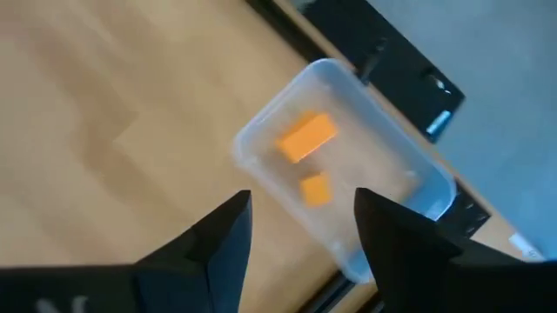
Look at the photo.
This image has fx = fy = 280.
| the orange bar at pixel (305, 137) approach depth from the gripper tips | 8.2 in. |
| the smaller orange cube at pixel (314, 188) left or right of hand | Right. |
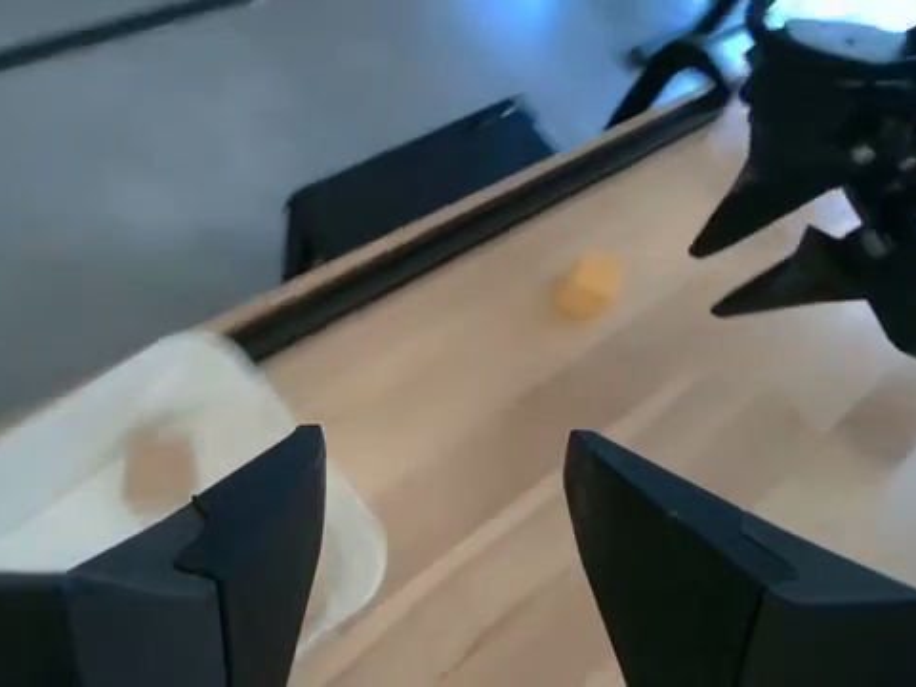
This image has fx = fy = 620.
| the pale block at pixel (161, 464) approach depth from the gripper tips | 6.5 in. |
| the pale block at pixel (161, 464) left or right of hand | Left. |
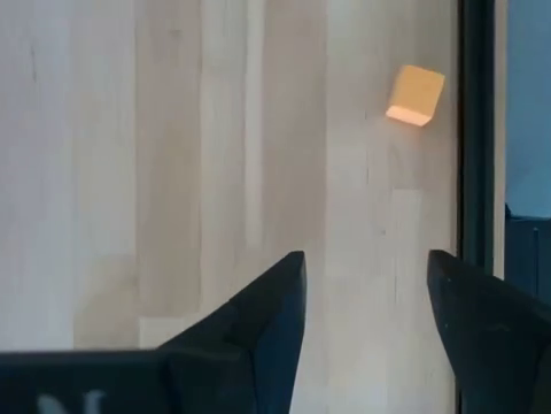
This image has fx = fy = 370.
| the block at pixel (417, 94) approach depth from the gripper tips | 6.6 in. |
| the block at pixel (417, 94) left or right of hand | Right. |
